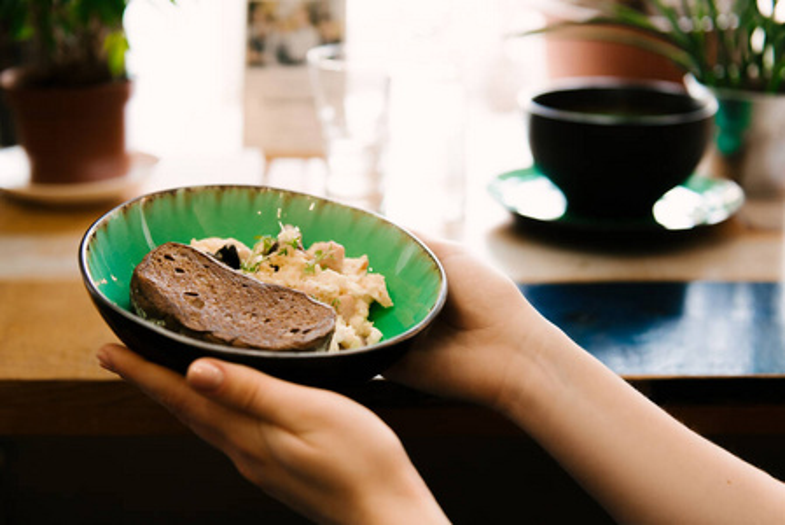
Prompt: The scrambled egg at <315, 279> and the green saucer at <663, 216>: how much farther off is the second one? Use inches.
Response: Approx. 9.8 in.

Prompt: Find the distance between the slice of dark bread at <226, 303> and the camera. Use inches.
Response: Approx. 25.7 in.

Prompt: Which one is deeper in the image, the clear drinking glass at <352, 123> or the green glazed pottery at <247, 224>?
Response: The clear drinking glass.

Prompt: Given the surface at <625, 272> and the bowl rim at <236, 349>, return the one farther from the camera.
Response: The surface at <625, 272>.

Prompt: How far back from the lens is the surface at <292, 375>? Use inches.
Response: Approx. 23.6 in.

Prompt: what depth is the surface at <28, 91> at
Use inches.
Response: Approx. 35.2 in.

